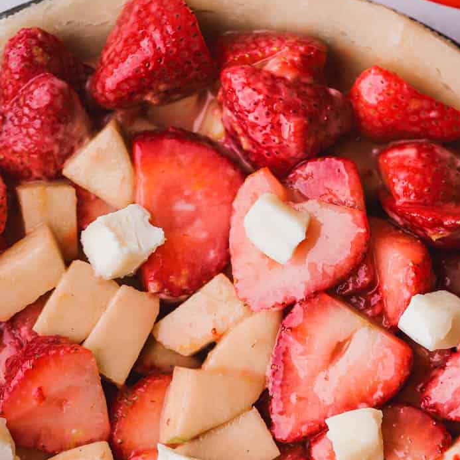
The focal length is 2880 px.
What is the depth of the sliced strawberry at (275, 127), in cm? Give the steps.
Endpoints: (221, 119), (349, 119)
True span ≈ 3.2 cm
Span in pixels = 349 - 221 = 128 px
Distance = focal length * true span / span in pixels = 2880 * 3.2 / 128 = 72.0 cm
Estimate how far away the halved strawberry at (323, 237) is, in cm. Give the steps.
Endpoints: (266, 169), (266, 310)
True span ≈ 3.6 cm
Span in pixels = 310 - 169 = 141 px
Distance = focal length * true span / span in pixels = 2880 * 3.6 / 141 = 73.5 cm
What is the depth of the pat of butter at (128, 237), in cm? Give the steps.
Endpoints: (89, 264), (150, 216)
True span ≈ 1.9 cm
Span in pixels = sqrt((150 - 89)^2 + (264 - 216)^2) = 78 px
Distance = focal length * true span / span in pixels = 2880 * 1.9 / 78 = 70.2 cm
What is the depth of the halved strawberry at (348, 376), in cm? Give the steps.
Endpoints: (315, 295), (315, 435)
True span ≈ 3.5 cm
Span in pixels = 435 - 295 = 140 px
Distance = focal length * true span / span in pixels = 2880 * 3.5 / 140 = 72.0 cm
